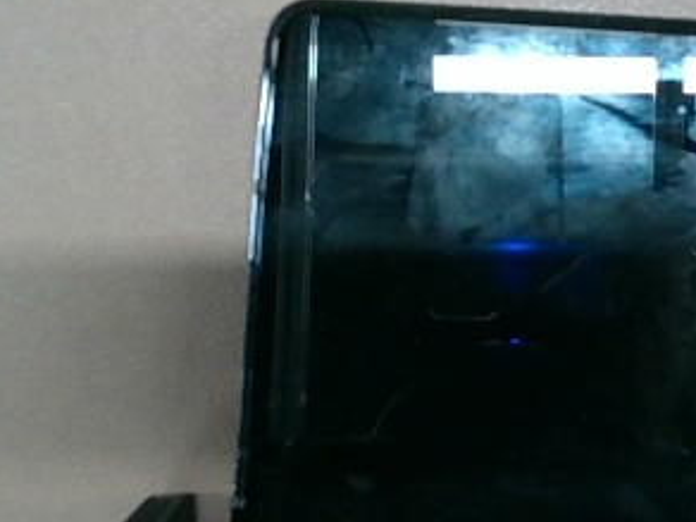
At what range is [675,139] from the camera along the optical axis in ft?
0.401

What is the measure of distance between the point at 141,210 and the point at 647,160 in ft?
0.255

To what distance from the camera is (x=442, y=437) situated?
5.15 inches

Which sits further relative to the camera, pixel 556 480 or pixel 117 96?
pixel 117 96

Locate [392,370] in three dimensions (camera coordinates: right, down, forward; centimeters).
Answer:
(0.7, 1.5, 13.1)

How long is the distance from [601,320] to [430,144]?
3.4cm

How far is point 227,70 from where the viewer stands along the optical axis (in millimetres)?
146

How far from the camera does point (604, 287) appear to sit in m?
0.126

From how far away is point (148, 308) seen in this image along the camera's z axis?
0.152 m

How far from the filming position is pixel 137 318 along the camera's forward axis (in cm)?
15.2

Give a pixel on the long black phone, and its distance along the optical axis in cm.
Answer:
(499,375), 12.9 cm

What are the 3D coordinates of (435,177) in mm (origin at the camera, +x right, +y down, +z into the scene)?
(12, -12, 128)

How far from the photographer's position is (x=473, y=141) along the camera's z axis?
0.127 metres

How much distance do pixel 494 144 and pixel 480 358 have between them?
0.098 feet

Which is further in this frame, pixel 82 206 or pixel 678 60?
pixel 82 206

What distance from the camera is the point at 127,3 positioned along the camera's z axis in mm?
148
